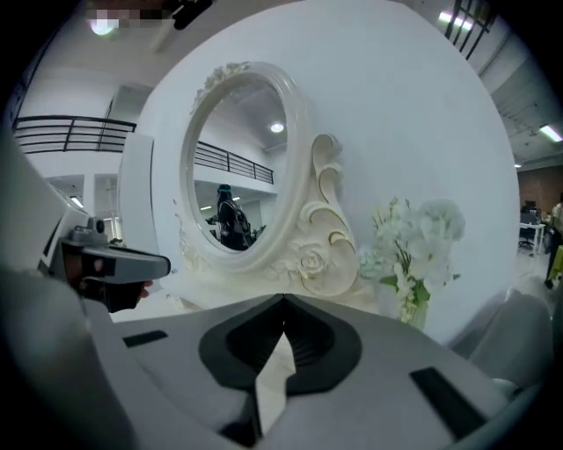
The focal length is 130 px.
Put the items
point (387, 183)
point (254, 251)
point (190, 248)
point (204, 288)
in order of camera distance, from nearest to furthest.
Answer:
point (387, 183) < point (254, 251) < point (204, 288) < point (190, 248)

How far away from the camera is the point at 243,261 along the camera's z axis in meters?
0.323

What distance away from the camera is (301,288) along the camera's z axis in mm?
272

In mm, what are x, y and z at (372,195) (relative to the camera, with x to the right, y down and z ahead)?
(164, -57, 215)

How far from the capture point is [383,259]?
137mm

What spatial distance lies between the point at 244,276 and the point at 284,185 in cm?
26.1

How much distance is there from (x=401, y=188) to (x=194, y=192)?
0.628 m

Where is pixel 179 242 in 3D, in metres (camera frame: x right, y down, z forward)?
(-0.456, 0.068, 0.499)

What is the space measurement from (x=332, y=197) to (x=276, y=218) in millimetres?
113

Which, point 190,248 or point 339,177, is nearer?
point 339,177

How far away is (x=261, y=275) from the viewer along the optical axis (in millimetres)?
320

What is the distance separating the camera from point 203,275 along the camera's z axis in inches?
17.42

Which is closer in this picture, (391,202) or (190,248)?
(391,202)

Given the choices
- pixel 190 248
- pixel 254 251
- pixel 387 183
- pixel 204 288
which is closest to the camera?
pixel 387 183

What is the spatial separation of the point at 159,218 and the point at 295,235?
2.731 ft

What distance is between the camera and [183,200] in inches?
17.18

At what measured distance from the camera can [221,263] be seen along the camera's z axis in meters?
0.366

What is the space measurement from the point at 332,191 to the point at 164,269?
281 mm

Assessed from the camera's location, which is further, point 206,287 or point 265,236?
point 206,287

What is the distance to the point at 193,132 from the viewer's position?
0.405 metres

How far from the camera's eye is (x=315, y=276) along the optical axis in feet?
0.792

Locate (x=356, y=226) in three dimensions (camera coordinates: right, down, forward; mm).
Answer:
(137, -1, 230)

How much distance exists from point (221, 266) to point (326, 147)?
0.405m
